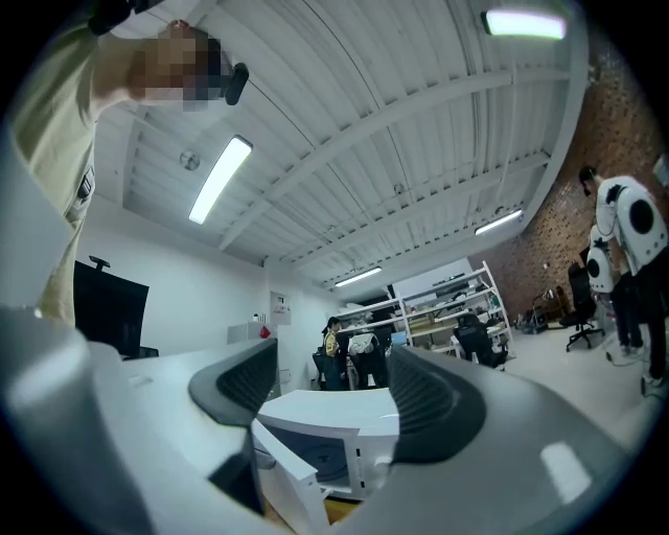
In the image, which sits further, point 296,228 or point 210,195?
point 296,228

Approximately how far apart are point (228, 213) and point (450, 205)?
337.0cm

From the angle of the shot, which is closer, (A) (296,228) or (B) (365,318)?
(A) (296,228)

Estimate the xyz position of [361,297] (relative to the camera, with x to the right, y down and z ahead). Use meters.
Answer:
(0.740, 0.796, 4.218)

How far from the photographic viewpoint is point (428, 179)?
1777 millimetres

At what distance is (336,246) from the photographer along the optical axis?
2760mm

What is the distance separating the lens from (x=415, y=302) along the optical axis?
10.423 ft

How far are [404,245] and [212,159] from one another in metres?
3.315

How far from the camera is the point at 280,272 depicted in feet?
9.800

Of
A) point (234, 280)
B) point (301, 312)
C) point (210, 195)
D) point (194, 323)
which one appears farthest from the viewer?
point (301, 312)

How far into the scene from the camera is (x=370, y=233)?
8.091 feet

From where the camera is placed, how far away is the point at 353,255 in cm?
320.9

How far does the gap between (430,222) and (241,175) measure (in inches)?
115.33

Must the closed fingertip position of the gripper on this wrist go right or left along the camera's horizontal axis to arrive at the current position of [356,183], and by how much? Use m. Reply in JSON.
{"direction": "right", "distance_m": 0.295}

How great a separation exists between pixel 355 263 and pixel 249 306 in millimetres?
2299

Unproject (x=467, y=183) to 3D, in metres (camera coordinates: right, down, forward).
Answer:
(1.945, -1.232, 1.730)

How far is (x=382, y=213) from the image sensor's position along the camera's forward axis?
229.4 centimetres

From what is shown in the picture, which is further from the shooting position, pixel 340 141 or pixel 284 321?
pixel 284 321

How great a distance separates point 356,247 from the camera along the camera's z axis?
2.964m

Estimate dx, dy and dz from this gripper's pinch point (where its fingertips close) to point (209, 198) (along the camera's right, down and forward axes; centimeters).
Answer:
(-116.6, -71.5, 109.2)

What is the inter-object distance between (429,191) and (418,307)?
2.127m

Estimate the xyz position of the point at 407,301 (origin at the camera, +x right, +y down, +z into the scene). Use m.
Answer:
(1.577, 0.721, 3.193)

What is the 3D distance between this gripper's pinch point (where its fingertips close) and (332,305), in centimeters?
414.0

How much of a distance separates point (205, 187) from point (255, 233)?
1.282 metres

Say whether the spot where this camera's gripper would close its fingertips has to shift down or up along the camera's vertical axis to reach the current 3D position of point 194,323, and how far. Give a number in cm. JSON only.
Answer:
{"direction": "down", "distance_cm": 66.3}

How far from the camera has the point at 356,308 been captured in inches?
147.09

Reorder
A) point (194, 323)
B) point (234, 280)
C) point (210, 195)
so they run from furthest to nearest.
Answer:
point (234, 280) → point (194, 323) → point (210, 195)
